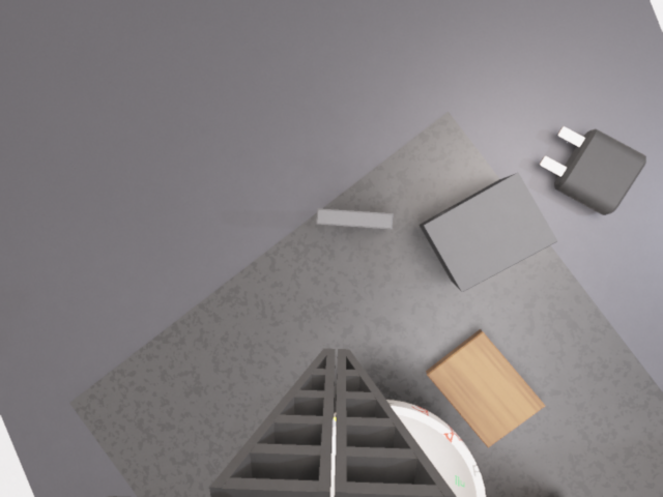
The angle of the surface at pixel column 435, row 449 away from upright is 49 degrees.
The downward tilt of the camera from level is 82 degrees.
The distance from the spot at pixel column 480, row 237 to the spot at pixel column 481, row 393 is 0.117 metres.
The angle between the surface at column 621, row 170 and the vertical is 90 degrees.
